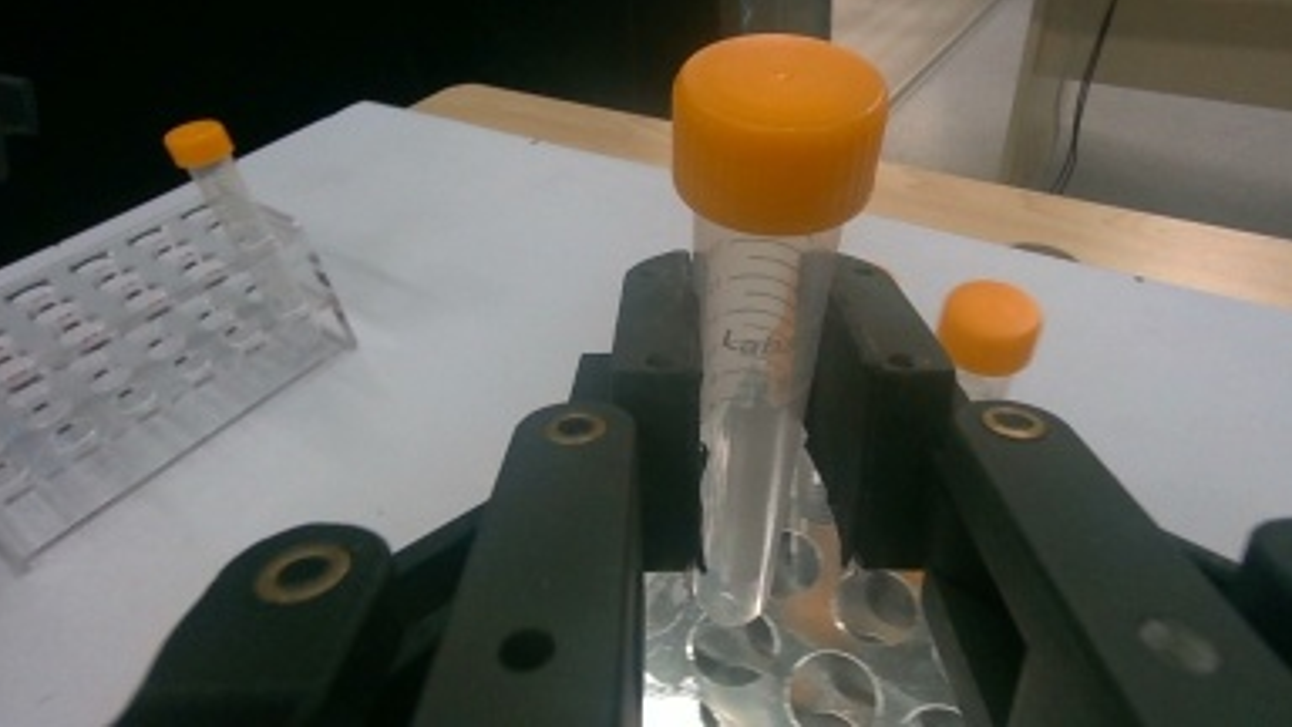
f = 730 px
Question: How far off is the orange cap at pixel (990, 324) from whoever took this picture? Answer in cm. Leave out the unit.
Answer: 15.6

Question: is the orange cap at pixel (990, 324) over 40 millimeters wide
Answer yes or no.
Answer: No.

